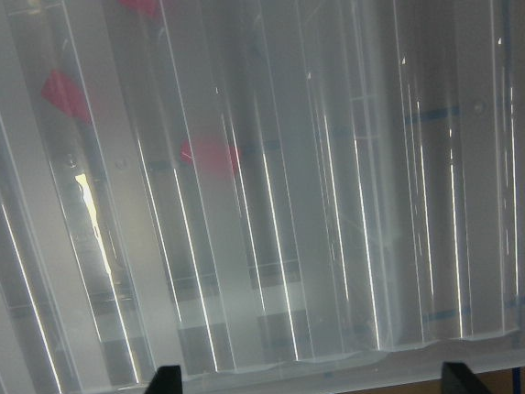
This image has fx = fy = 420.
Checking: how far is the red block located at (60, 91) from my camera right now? 0.284 metres.
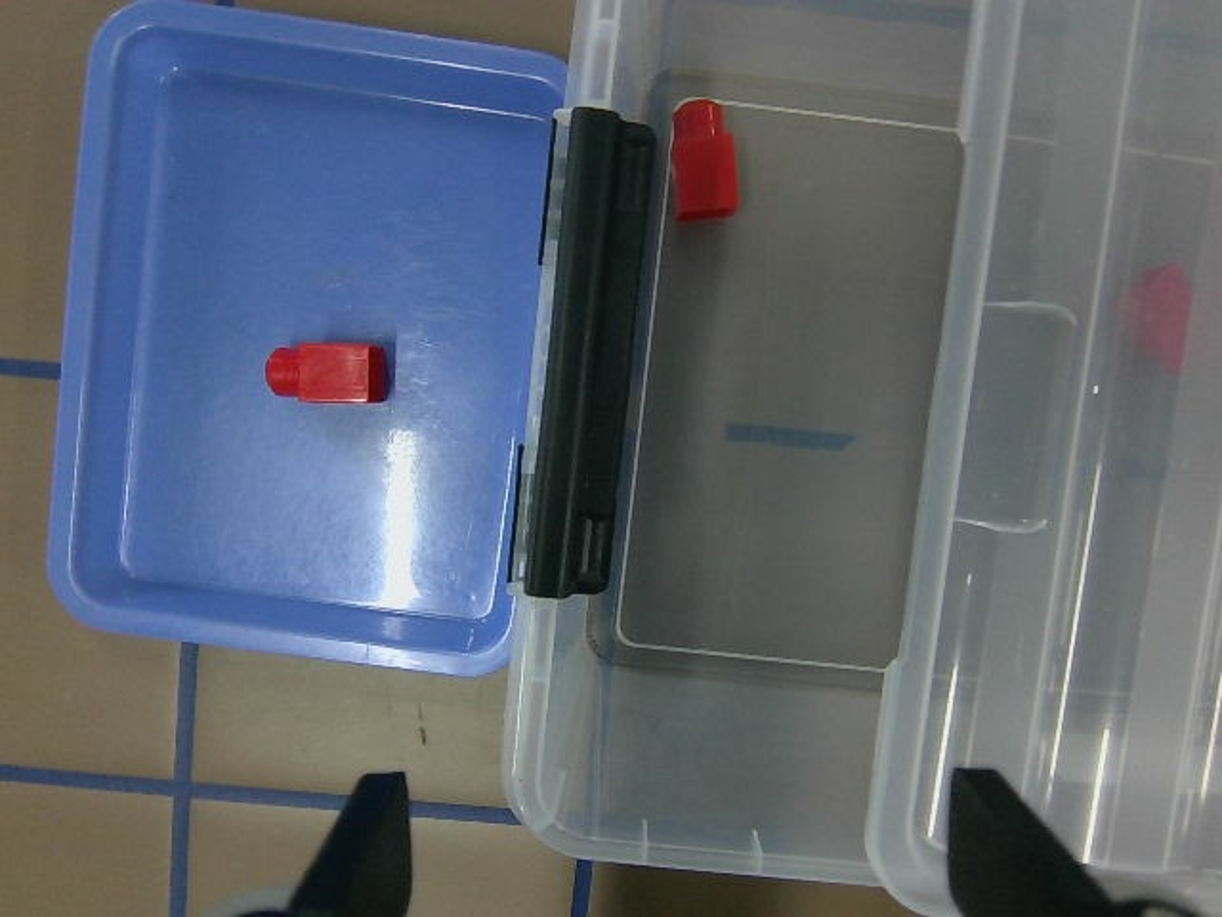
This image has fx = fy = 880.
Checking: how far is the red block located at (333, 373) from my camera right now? 0.463 metres.
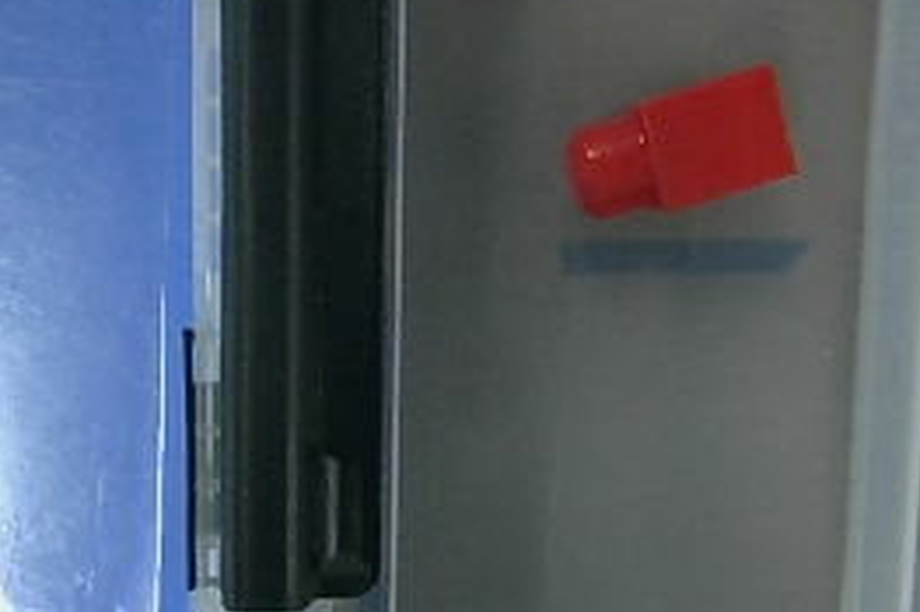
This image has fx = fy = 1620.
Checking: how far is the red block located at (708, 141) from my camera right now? 0.438 metres.
